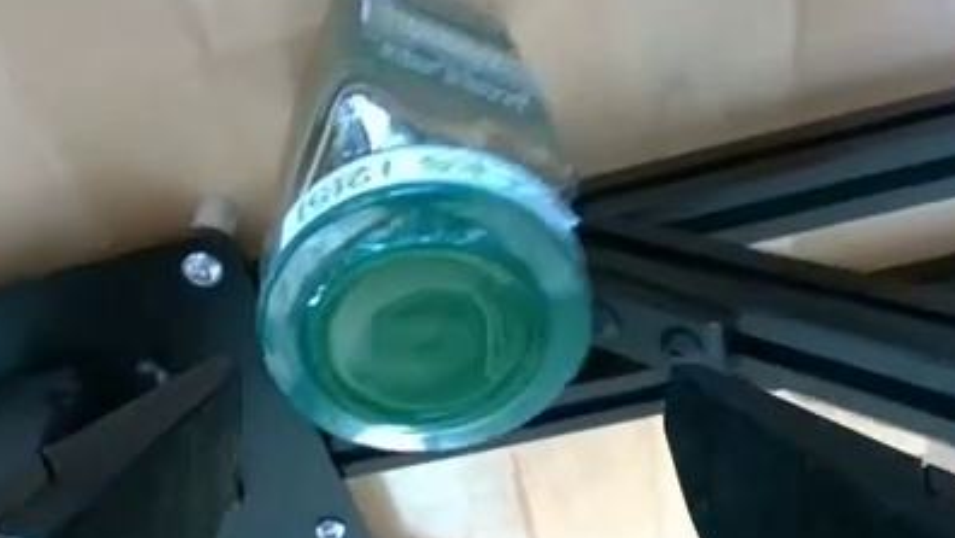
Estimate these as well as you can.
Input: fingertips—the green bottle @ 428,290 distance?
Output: 15 mm
